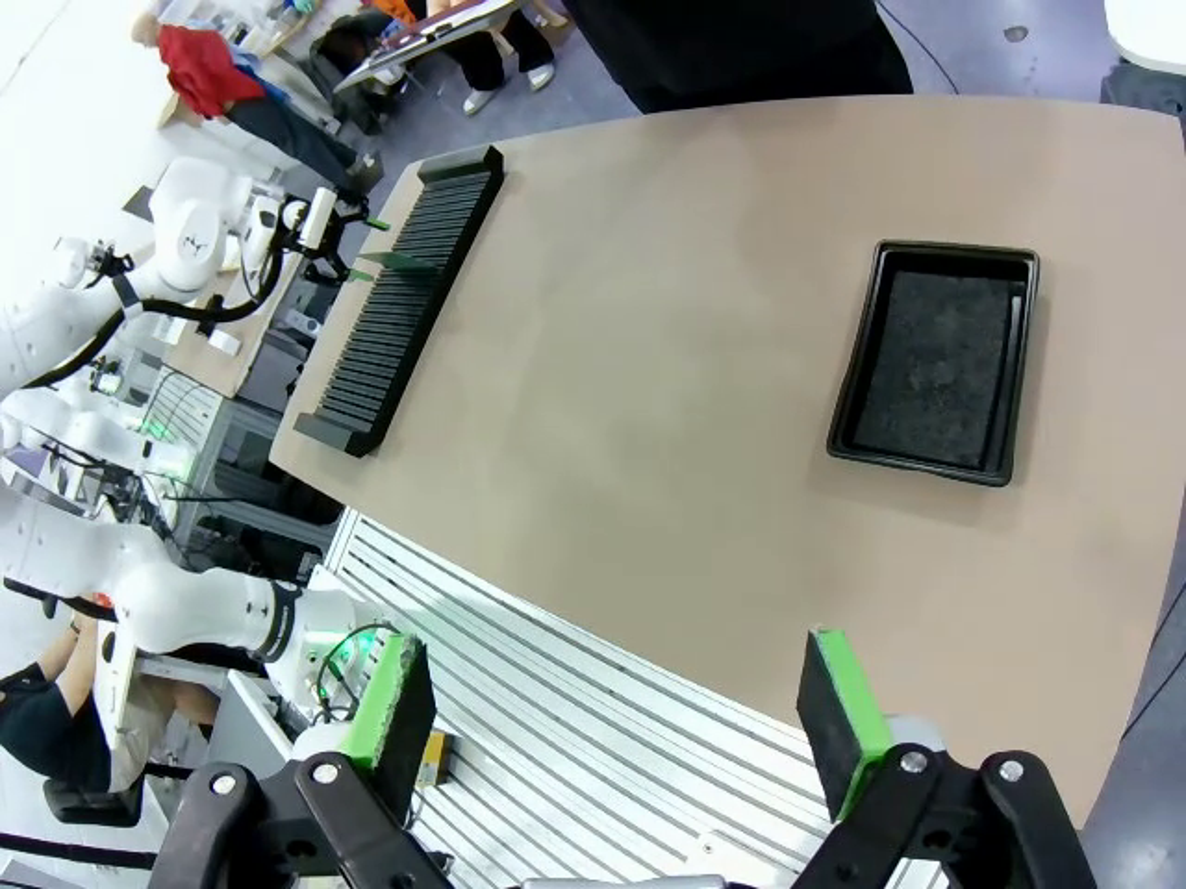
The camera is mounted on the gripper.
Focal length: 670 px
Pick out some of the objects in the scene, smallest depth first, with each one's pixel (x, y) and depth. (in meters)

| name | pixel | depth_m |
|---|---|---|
| black plastic tray | [933, 382] | 0.457 |
| black slotted rack | [356, 410] | 0.879 |
| black office chair | [113, 813] | 1.840 |
| black office chair | [349, 41] | 2.886 |

